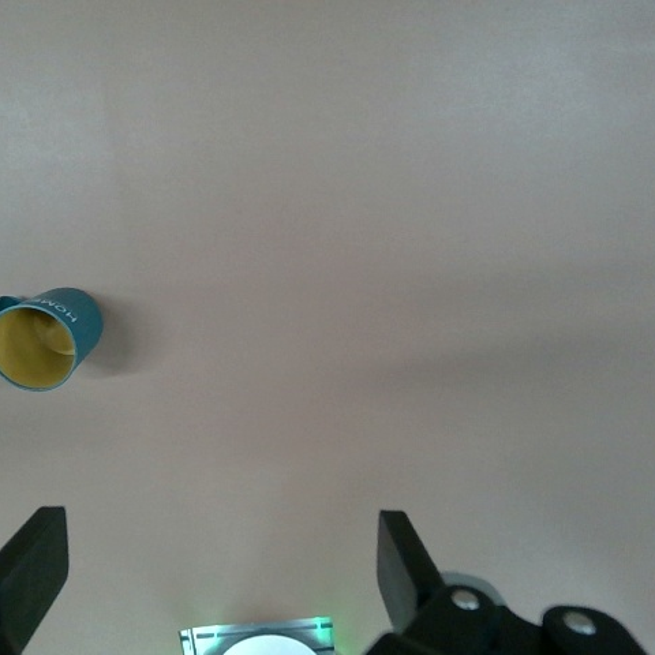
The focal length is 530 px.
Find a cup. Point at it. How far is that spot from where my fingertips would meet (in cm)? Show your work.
Where the fingertips would meet: pixel (227, 521), depth ≈ 16.4 cm
Cup: pixel (42, 335), depth ≈ 55.8 cm
Forward = object depth - fingertip depth = 55.8 - 16.4 = 39.4 cm
Right of the fingertips ≈ -22.2 cm
Down from the fingertips ≈ -5.4 cm
Straight-line distance = sqrt(forward^2 + right^2 + down^2) = sqrt(39.4^2 + (-22.2)^2 + (-5.4)^2) = 45.5 cm
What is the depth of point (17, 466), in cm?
61.1
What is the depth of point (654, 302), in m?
0.562
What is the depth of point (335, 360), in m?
0.578
